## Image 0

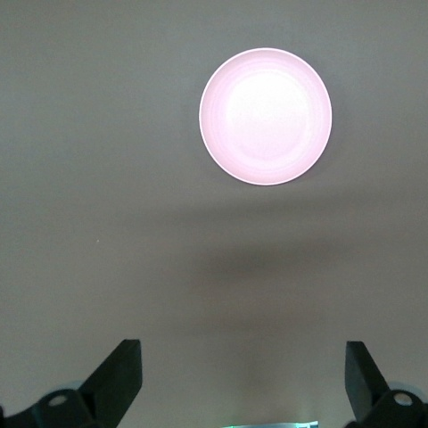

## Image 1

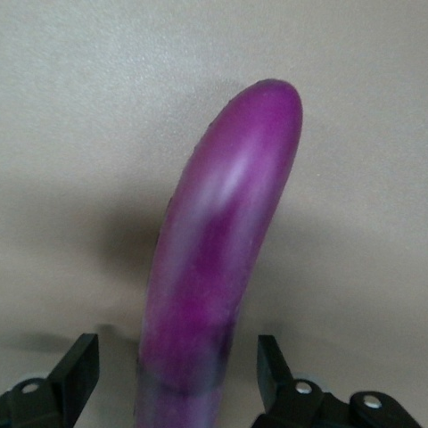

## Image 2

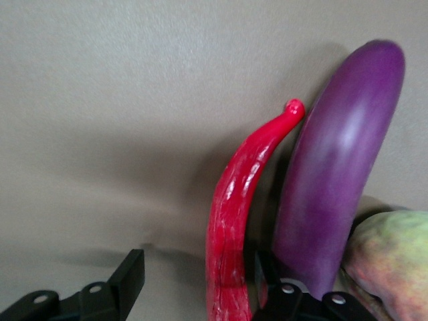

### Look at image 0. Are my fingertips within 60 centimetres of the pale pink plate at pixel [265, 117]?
Yes

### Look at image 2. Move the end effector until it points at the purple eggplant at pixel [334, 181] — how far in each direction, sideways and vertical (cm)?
Right 6.8 centimetres, up 5.7 centimetres

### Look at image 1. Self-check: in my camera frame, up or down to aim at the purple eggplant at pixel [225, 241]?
Up

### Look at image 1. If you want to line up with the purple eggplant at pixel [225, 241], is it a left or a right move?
Right

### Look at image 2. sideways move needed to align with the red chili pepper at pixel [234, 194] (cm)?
Right 2.0 centimetres

